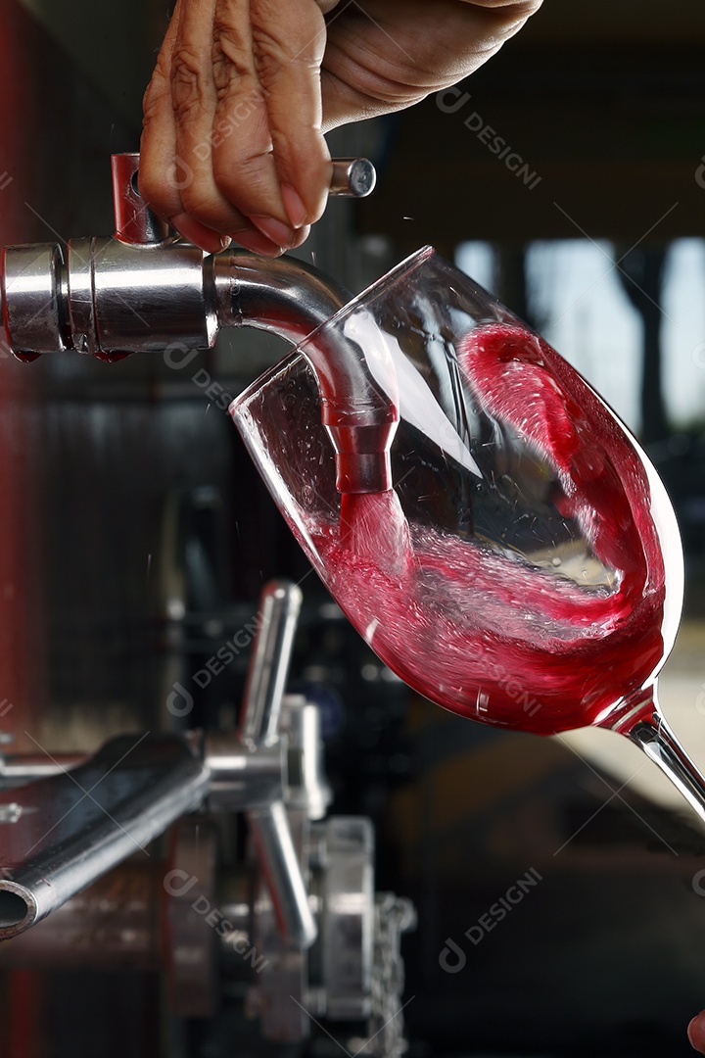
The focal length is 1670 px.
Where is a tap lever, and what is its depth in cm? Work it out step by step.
Position in the image: (158, 227)
Endpoints: (114, 207), (375, 174)
Size in pixels = √((375 − 114)² + (207 − 174)²) = 263 px
Real size ≈ 7.3 cm
Depth = focal length × real size ÷ size in pixels = 1670 × 7.3 ÷ 263 = 46.4 cm
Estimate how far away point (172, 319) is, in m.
0.458
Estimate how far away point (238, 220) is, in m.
0.452
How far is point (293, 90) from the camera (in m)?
0.441
